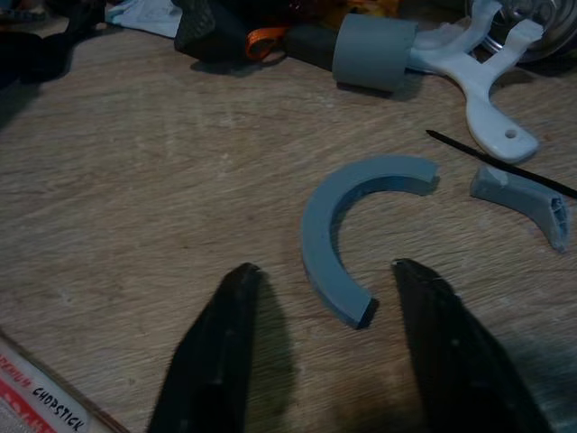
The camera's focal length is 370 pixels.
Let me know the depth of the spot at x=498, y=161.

13.5 centimetres

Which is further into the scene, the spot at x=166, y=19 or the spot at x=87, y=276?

The spot at x=166, y=19

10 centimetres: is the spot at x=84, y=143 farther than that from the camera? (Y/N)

Y

